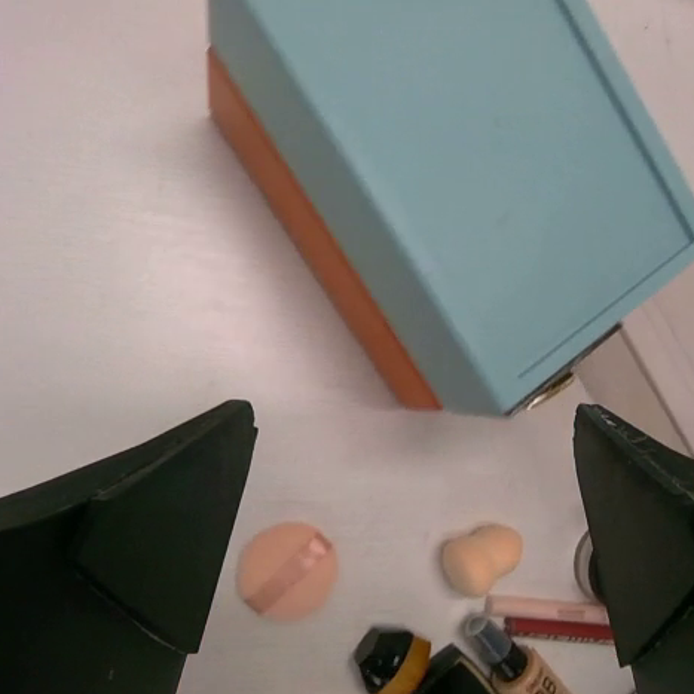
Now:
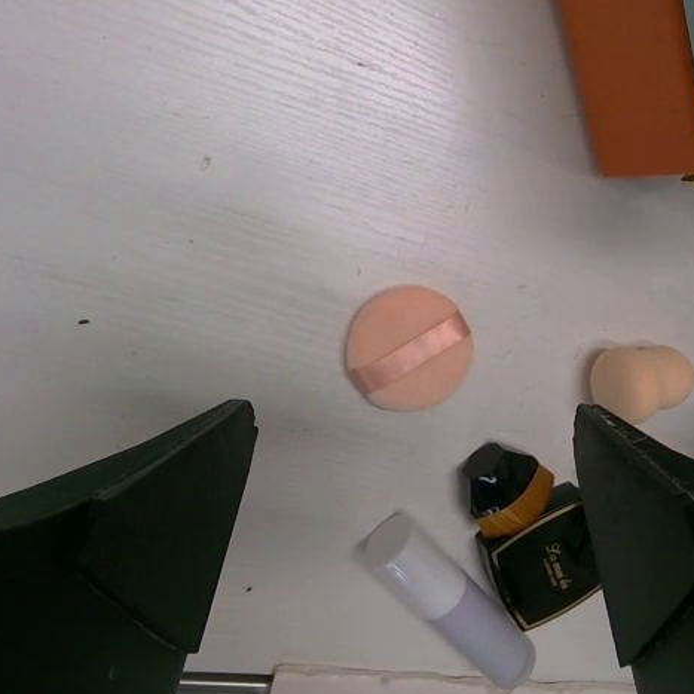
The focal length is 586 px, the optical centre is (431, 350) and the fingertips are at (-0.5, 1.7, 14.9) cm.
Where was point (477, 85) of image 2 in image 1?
[297, 372]
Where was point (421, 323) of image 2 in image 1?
[291, 549]
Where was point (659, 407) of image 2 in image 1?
[491, 575]
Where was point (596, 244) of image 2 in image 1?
[418, 455]
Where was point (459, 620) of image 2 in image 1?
out of view
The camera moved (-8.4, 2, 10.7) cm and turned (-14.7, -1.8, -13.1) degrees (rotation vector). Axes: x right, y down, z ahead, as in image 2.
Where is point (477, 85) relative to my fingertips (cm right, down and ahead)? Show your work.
Match in image 1: (297, 372)
Lens distortion: small
With the camera's turn undone = (297, 372) rotated by (14.7, 1.8, 13.1) degrees = (328, 191)
Shift in x = 328 - 477 = -149 px
Pixels from centre = 328 - 431 = -103 px
Depth = (focal length * move right - pixels from centre * move ahead) / shift = (586 * (-8.4) - (-103) * 10.7) / (-149) = (-4922.4 - (-1102.1)) / (-149) = -3820.3 / (-149) = 25.6 cm
Right of the camera = (x - centre x) * depth / focal length = (477 - 431) * 25.6 / 586 = 2.0 cm
Down from the camera = (y - centre y) * depth / focal length = (85 - 350) * 25.6 / 586 = -11.6 cm
Offset = (right, down, depth) - fingertips = (2.0, -11.6, 25.6) - (-0.5, 1.7, 14.9) = (2.5, -13.3, 10.7) cm
Between the fingers? no
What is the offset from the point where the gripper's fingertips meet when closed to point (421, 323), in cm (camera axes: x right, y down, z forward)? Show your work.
Match in image 1: (291, 549)
Lens distortion: small
With the camera's turn undone = (291, 549) rotated by (14.7, 1.8, 13.1) degrees = (293, 360)
Shift in x = 293 - 421 = -128 px
Pixels from centre = 293 - 431 = -138 px
Depth = (focal length * move right - pixels from centre * move ahead) / shift = (586 * (-8.4) - (-138) * 10.7) / (-128) = (-4922.4 - (-1476.6)) / (-128) = -3445.8 / (-128) = 26.9 cm
Right of the camera = (x - centre x) * depth / focal length = (421 - 431) * 26.9 / 586 = -0.5 cm
Down from the camera = (y - centre y) * depth / focal length = (323 - 350) * 26.9 / 586 = -1.2 cm
Offset = (right, down, depth) - fingertips = (-0.5, -1.2, 26.9) - (-0.5, 1.7, 14.9) = (0.0, -2.9, 12.0) cm
Between the fingers? no
